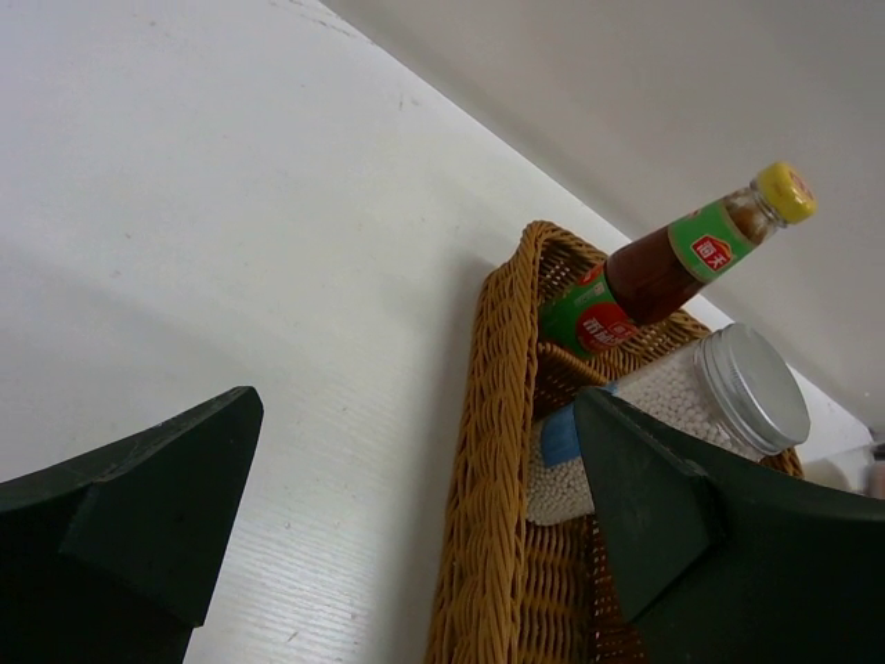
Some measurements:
The horizontal offset in the image from the tool tip to the brown wicker tray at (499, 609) is 0.031 metres right.
Seen from the camera, the brown wicker tray lies at a depth of 0.212 metres.
I need to move sideways to line up with the sauce bottle, and the move is 0.135 metres right.
For the fingertips to be even with the sauce bottle, the arm must advance 0.147 metres.
